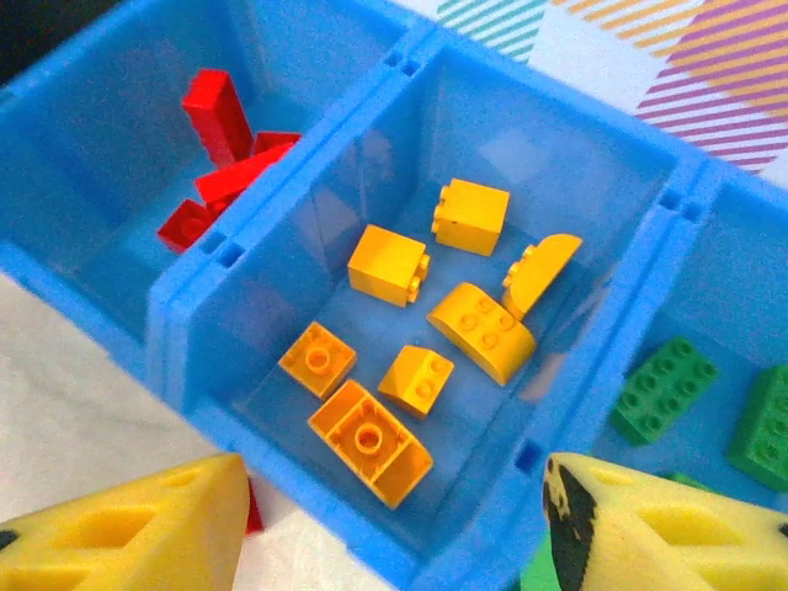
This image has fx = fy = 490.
For the slowest grab of the red block at (212,104), should the gripper parked at the left or right edge of the picture be used?
1. right
2. left
Answer:
1
Rotate the picture so its right edge becomes the top. Is the red block at (212,104) now above or below the yellow brick at (469,317)?
1. above
2. below
Answer:
2
